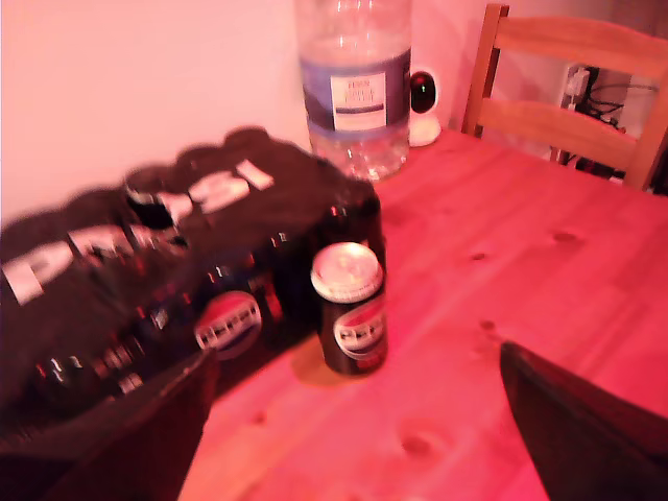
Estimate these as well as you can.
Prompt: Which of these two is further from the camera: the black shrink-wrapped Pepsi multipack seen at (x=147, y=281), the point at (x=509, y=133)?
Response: The point at (x=509, y=133)

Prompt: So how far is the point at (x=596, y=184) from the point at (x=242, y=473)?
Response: ~23.0 in

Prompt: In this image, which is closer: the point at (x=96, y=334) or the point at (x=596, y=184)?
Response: The point at (x=96, y=334)

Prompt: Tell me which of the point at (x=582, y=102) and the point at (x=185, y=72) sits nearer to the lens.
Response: The point at (x=185, y=72)

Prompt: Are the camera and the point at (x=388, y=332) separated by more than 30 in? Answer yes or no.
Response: No

